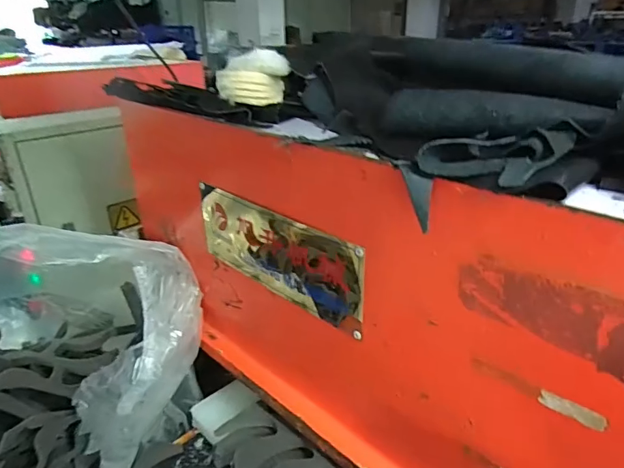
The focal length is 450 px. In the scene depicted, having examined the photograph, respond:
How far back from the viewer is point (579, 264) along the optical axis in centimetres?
27.2

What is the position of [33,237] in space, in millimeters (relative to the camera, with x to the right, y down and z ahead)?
(-412, 5, 702)

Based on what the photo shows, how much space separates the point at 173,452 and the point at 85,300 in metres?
0.301

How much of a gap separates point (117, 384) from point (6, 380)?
183 millimetres

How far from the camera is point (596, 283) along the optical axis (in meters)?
0.267

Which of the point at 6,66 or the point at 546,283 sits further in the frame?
the point at 6,66

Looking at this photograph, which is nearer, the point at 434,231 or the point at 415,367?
the point at 434,231

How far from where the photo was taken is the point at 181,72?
1291 millimetres

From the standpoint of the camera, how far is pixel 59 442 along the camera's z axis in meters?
0.625

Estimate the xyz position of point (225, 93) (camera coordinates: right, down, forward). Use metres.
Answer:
(-0.101, -0.165, 0.542)

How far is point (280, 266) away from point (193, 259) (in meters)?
0.235

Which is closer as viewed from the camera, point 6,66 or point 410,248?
point 410,248

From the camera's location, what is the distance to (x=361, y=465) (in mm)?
485

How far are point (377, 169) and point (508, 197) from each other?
11.2 cm

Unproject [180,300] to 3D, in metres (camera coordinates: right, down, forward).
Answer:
(-0.192, 0.098, 0.683)

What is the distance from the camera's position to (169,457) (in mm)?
645

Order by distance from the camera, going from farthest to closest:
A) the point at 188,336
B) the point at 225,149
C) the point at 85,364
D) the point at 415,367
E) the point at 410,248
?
the point at 85,364 → the point at 188,336 → the point at 225,149 → the point at 415,367 → the point at 410,248

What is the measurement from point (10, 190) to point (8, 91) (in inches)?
11.04

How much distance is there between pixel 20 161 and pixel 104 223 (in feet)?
0.732

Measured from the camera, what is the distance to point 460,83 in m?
0.452

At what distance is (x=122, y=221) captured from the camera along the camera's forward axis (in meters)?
1.168

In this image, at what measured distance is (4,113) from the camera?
1.153 meters

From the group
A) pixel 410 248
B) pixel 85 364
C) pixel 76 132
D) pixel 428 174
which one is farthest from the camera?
pixel 76 132
